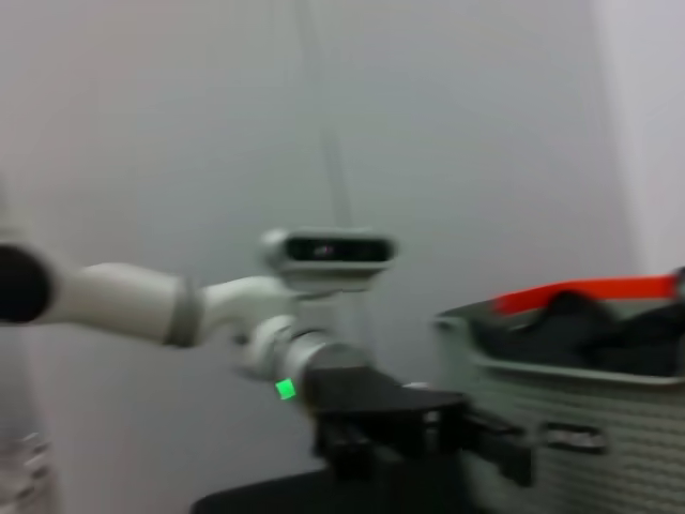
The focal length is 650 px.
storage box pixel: (578, 419)
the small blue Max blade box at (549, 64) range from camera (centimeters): Not found
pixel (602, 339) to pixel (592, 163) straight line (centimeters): 39.5
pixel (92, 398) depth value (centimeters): 75.6
